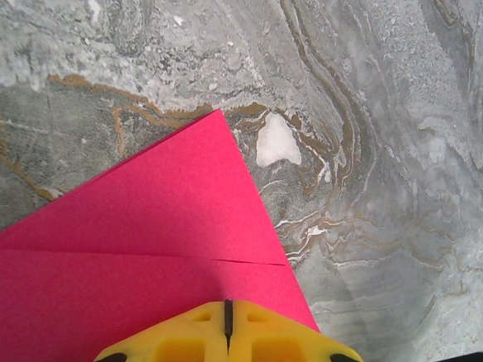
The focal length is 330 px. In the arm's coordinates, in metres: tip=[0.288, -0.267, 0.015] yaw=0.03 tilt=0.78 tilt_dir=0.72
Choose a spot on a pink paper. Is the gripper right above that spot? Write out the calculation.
Pink paper: at (38, 313)
Going straight down, the gripper lands at: (219, 317)
Gap right in the image ≈ -0.048 m
Gap up in the image ≈ 0.011 m
Image right, in the arm's axes = (cos(yaw), sin(yaw)) = (cos(0.03), sin(0.03)) = (1.000, 0.030)
Image up, in the arm's axes = (-sin(yaw), cos(yaw)) = (-0.030, 1.000)
Move = gap right × image right + gap up × image up = -0.048 × (1.000, 0.030) + 0.011 × (-0.030, 1.000) = (-0.048, 0.010) m
New position = tip + move = (0.288, -0.267) + (-0.048, 0.010) = (0.240, -0.257) m
Length of the move = √((-0.048)² + 0.010²) = 0.049 m
Lined up (within 0.02 m)? 0.049 ≥ 0.02, so no
